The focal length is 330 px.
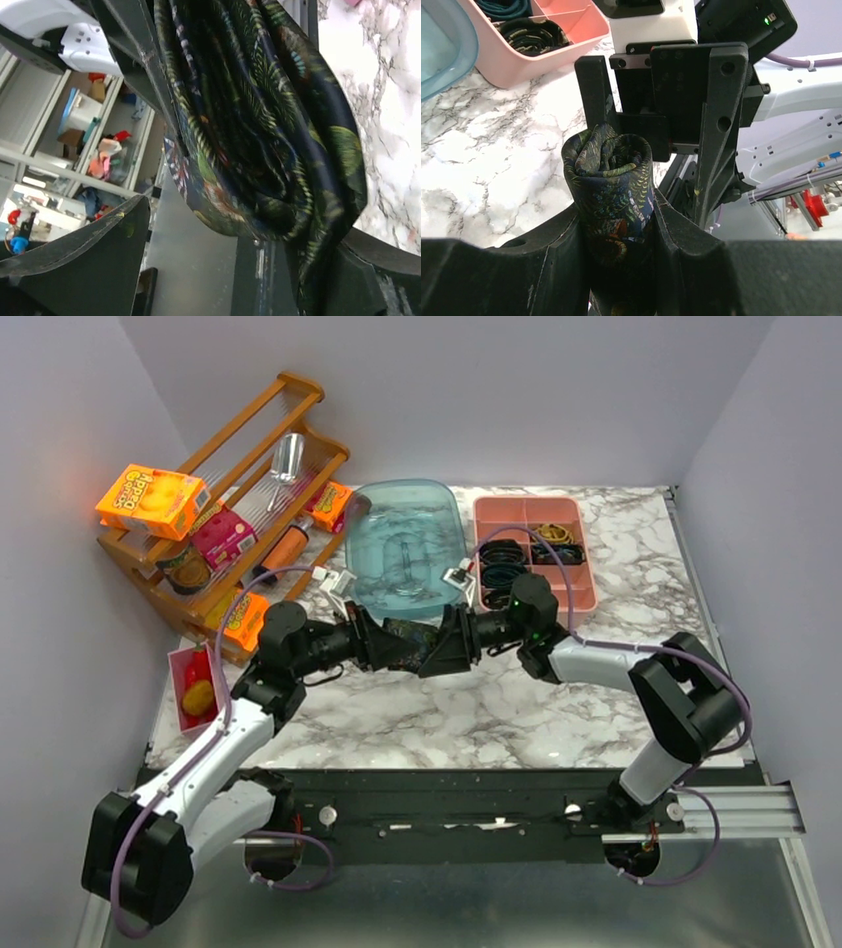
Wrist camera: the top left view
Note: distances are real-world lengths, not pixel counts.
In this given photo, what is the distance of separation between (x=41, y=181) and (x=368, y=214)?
8.007 ft

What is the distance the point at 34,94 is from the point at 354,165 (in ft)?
7.921

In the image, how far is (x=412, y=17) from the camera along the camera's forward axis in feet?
1.102

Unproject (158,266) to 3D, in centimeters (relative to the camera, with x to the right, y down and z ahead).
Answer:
(-11.1, 23.3, 70.3)

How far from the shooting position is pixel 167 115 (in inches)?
4.76

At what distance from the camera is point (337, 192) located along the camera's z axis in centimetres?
7.9

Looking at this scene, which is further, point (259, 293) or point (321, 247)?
point (259, 293)

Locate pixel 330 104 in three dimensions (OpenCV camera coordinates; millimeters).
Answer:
(32, -14, 85)

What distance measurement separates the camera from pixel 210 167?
0.095 m

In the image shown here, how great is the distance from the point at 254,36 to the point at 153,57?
4.1 centimetres

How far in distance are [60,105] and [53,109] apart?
80 mm

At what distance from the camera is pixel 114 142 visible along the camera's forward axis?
2.143 meters

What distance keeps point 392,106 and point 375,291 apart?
31.0cm

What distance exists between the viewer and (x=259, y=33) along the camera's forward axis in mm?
92

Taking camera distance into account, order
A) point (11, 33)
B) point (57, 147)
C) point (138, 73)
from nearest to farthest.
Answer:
point (138, 73)
point (11, 33)
point (57, 147)

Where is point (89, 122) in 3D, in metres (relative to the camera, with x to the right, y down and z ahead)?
(-0.803, -0.240, 2.220)

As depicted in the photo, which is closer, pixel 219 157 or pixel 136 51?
pixel 219 157

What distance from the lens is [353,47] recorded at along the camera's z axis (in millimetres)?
406

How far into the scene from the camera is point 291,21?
94 mm

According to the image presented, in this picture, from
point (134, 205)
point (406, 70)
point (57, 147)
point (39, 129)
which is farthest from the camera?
point (57, 147)

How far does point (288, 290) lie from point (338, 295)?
0.298 m

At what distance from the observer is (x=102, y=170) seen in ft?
6.869

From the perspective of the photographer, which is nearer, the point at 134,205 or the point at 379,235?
the point at 134,205
